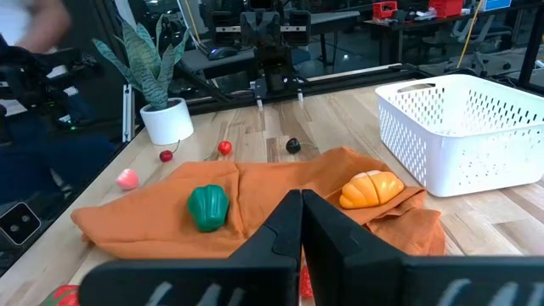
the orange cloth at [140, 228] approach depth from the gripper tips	17.1 cm
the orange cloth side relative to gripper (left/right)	Left
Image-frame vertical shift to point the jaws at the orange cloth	Down
